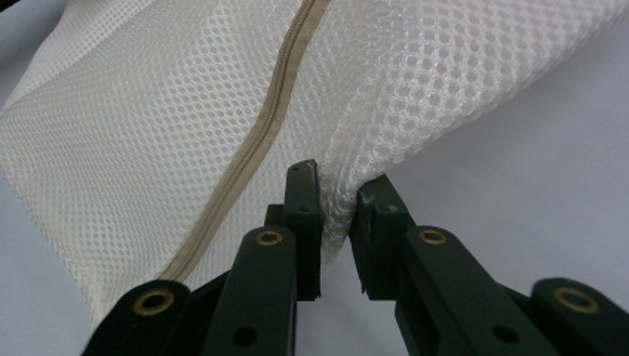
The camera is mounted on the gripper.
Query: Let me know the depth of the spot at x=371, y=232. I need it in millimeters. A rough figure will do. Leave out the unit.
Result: 77
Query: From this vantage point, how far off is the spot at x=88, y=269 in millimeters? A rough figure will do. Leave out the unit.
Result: 170
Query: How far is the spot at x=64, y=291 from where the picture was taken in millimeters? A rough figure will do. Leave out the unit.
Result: 200
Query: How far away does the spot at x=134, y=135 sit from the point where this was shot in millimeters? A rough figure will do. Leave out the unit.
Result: 173
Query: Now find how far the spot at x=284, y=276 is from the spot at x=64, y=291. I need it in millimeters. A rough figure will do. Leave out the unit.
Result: 212
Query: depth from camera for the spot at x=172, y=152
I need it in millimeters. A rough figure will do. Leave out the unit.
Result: 167
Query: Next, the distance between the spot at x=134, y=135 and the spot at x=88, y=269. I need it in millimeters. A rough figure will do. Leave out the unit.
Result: 75
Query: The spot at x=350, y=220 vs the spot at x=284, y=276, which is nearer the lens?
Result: spot at x=284, y=276
